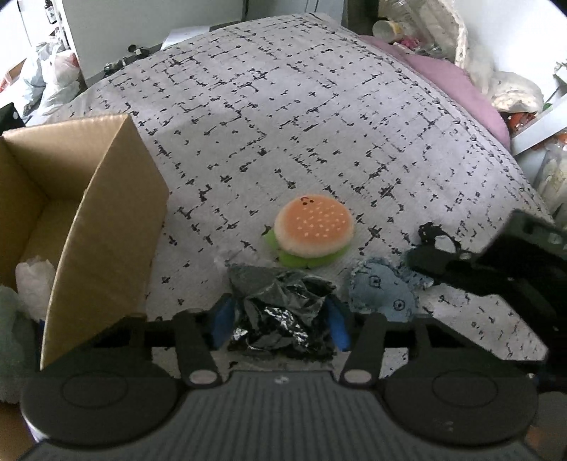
Give the 3D distance separating the spot at (281, 140) and the spot at (132, 205). Answer in mm. Tell me briefly. -> approx 152 mm
Q: distance between the spot at (427, 116) and the spot at (366, 134)? Answer in mm. Tell me briefly. -> Somewhere around 112 mm.
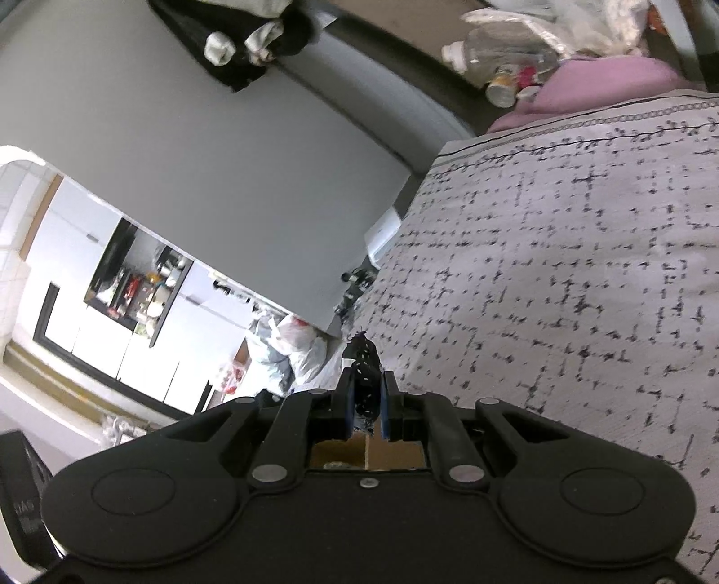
Give the 3D distance separating the spot at (645, 266) and the spot at (361, 73). Answer in mm. Tell me briefly. -> approx 1225 mm
Q: distance between the spot at (185, 59) and the spot at (210, 369)? Answer in mm. Tell me briefly. -> Somewhere around 2101 mm.
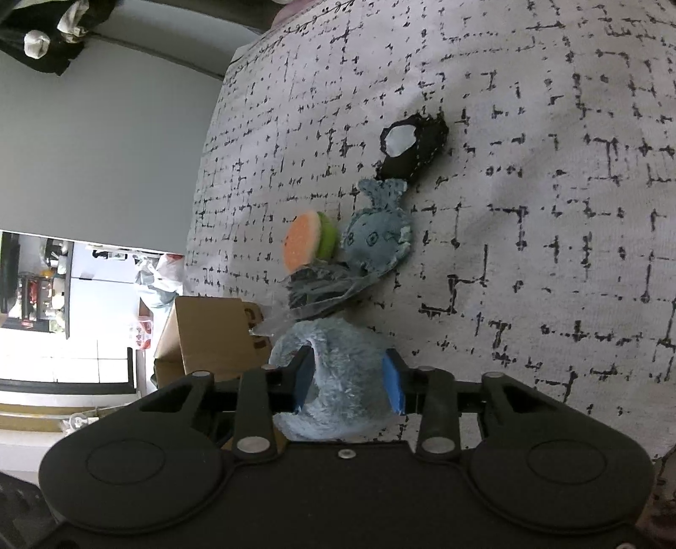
Give the 3D distance separating the spot at (398, 229) and the spot at (147, 291). Answer in mm. Tell me briefly. -> approx 1590 mm
Q: distance between the spot at (577, 331) and the spot at (155, 83)? Answer in mm. Tell me briefly. -> Somewhere around 1606 mm.
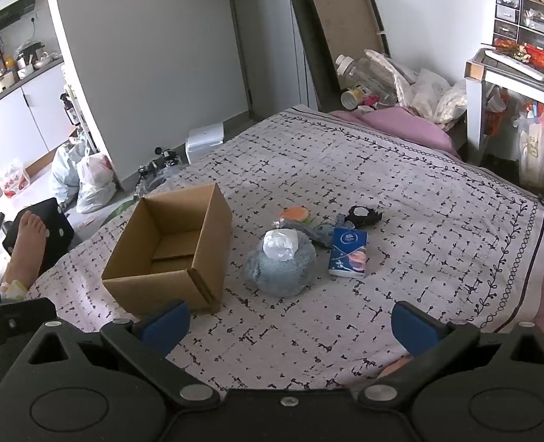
Give the 3D distance separating the spot at (49, 133) and the spot at (510, 349). Answer in mm. Tell me briefly. -> approx 2766 mm
Q: distance between the spot at (413, 23) and the spot at (468, 18)? Answer in mm. Tell me briefly. -> Somewhere around 215 mm.
